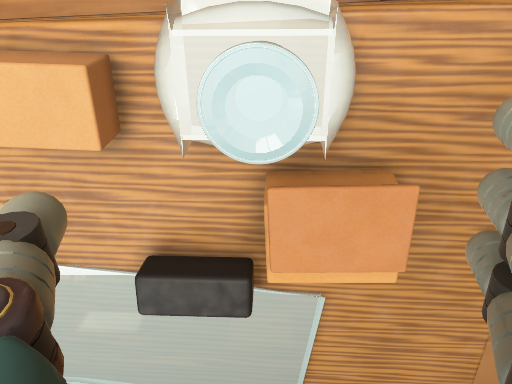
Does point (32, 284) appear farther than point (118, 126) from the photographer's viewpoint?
No

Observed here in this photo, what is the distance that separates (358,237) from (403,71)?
26.6 cm

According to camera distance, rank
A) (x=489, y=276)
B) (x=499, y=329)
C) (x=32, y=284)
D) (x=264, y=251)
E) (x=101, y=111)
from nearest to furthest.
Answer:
(x=32, y=284) → (x=499, y=329) → (x=489, y=276) → (x=101, y=111) → (x=264, y=251)

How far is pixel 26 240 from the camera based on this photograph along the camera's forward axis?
0.531ft

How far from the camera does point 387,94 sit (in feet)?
2.079

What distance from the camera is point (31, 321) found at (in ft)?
0.401

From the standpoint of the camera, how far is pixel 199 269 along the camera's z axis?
2.473 ft

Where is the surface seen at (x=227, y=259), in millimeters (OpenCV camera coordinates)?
(-57, 134, 791)

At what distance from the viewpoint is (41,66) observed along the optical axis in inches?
21.70

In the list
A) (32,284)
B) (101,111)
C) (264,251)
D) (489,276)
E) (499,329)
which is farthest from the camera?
(264,251)

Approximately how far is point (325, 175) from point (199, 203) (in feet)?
0.794

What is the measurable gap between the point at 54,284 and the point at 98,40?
0.555 m

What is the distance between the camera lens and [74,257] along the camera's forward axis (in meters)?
0.836

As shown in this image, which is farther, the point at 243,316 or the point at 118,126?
the point at 243,316

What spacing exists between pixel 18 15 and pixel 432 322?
151.5 centimetres

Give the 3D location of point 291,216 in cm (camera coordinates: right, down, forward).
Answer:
(5.4, 3.7, 60.0)

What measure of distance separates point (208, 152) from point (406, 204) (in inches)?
13.28

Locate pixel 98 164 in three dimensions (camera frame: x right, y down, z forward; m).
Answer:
(-0.286, -0.050, 0.724)

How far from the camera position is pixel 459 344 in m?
0.901

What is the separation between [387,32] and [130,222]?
0.566 m

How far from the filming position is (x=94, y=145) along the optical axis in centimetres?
60.6

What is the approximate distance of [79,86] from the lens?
56.2 cm

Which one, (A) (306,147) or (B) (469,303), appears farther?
(B) (469,303)
